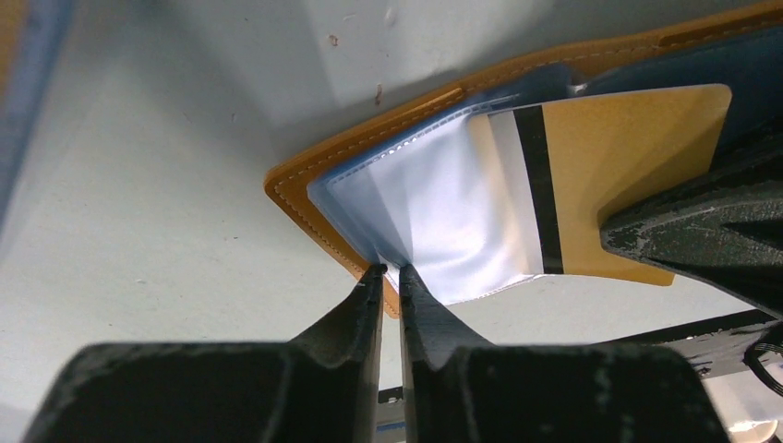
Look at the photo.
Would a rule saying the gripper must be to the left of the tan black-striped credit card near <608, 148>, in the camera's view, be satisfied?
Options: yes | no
yes
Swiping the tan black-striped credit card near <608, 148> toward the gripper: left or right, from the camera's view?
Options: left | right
left
